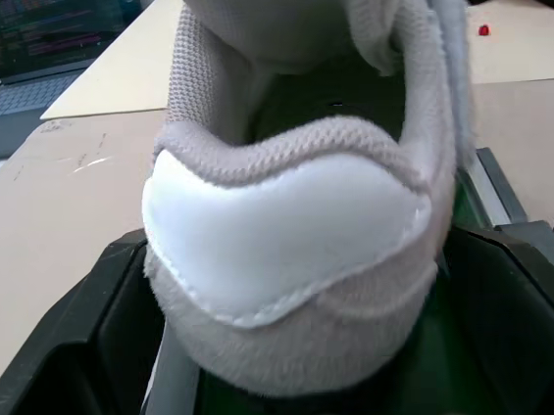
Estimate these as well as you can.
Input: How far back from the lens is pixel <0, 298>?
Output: 8.5 in
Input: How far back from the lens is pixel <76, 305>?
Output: 2.5 in
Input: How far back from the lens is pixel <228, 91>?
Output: 3.3 in
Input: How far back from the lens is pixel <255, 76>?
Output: 3.7 in
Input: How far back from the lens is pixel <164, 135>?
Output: 2.6 in
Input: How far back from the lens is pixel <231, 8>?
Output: 2.8 in
